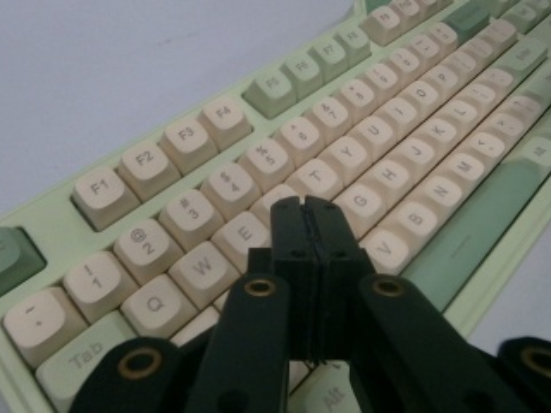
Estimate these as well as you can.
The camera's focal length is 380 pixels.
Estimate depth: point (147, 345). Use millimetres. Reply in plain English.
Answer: The distance between the camera and point (147, 345) comes out to 59 millimetres.
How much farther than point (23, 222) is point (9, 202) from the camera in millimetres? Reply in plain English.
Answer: Taking point (23, 222) as the reference, point (9, 202) is farther away by 39 millimetres.
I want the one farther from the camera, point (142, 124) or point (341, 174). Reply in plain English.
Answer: Of point (142, 124) and point (341, 174), the camera is farther from point (142, 124).
